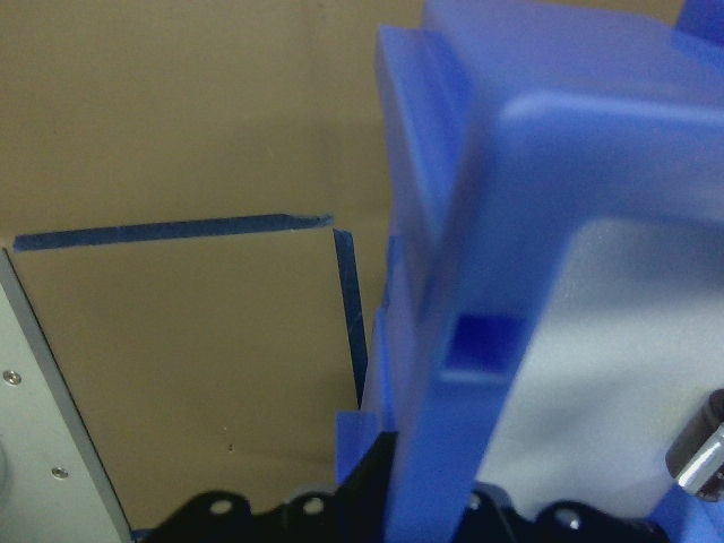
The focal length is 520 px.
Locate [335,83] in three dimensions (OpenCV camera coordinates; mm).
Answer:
(-15, -89, 249)

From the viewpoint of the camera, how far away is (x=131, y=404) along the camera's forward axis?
0.339 m

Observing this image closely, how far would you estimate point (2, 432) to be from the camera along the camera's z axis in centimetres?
35.1

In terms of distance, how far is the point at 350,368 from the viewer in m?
0.322

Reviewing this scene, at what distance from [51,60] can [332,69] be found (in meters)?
0.133

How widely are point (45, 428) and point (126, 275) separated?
0.139 m

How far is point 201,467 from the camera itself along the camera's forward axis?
363mm

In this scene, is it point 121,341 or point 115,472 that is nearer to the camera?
point 121,341

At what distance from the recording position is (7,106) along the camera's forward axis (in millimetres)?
257

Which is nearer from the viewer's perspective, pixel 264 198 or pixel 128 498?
pixel 264 198

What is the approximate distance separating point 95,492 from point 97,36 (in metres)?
0.308

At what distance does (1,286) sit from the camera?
0.979 ft

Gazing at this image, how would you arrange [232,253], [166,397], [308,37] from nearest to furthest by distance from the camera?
[308,37] → [232,253] → [166,397]

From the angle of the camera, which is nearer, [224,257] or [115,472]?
[224,257]

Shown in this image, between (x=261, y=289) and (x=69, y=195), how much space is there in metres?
0.112

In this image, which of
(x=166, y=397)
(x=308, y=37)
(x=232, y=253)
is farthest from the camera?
(x=166, y=397)

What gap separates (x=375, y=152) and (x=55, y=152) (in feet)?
0.534

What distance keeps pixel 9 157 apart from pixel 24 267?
0.210 feet

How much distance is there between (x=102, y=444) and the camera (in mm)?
355

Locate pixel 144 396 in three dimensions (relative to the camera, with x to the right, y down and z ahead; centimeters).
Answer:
(-14.3, 8.1, 33.5)

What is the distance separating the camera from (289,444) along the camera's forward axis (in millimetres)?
351

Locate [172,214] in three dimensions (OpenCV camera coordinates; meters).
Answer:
(-0.104, -0.030, 0.280)

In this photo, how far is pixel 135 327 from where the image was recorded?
312mm
